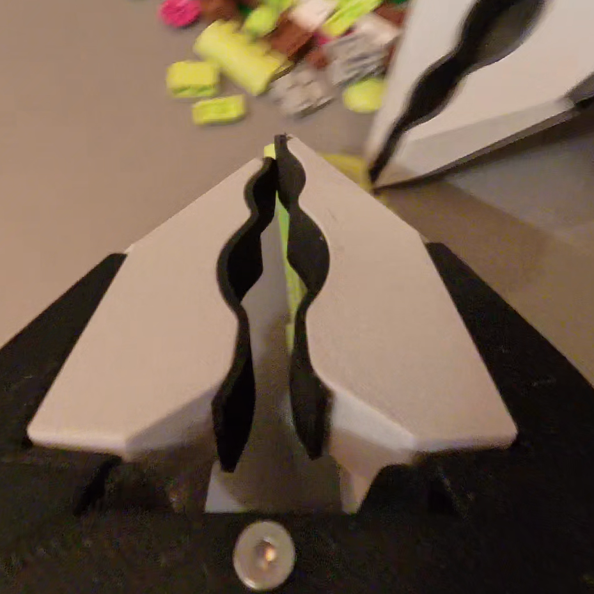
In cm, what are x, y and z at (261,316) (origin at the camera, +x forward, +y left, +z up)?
(16.9, 1.2, -0.4)

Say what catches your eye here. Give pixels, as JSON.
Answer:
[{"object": "lime assembly", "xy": [351, 165]}]

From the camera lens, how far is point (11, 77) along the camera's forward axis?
179mm

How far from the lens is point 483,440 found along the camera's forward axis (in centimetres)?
7.1

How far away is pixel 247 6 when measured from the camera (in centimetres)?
18.5

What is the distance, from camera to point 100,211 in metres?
0.172

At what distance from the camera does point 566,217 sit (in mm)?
181

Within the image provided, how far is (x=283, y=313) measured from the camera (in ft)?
0.556

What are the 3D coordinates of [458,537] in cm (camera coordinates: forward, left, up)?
(5.8, -1.6, -2.3)

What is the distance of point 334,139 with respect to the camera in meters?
0.183

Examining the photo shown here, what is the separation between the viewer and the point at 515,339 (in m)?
0.083
